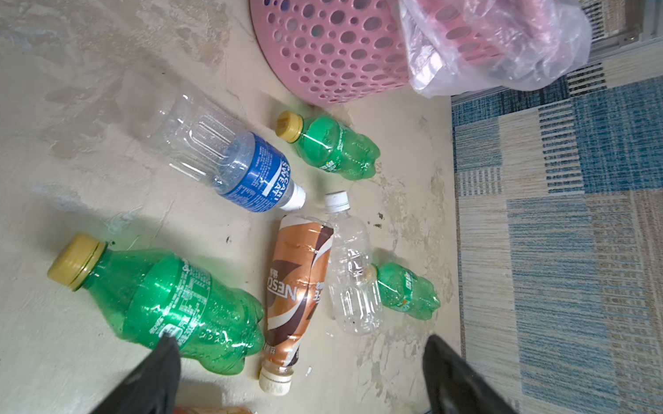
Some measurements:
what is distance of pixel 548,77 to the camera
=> 24.2 cm
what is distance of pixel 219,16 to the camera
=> 29.4 cm
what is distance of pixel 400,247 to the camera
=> 56.1 cm
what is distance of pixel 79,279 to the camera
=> 16.8 cm
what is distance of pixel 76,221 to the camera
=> 19.8 cm
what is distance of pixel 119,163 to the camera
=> 22.0 cm
